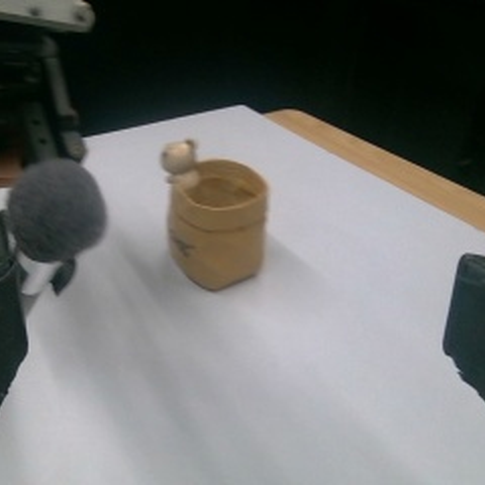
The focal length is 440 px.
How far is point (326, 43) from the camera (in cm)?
120.9
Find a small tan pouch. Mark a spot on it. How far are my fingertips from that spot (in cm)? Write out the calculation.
Where the fingertips would meet: pixel (228, 268), depth ≈ 11.2 cm
Small tan pouch: pixel (217, 229), depth ≈ 31.3 cm
Forward = object depth - fingertip depth = 31.3 - 11.2 = 20.1 cm
Right of the fingertips ≈ 0.8 cm
Down from the fingertips ≈ -1.6 cm
Total distance = sqrt(forward^2 + right^2 + down^2) = sqrt(20.1^2 + 0.8^2 + (-1.6)^2) = 20.2 cm
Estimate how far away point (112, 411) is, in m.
0.263
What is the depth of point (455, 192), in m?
0.499
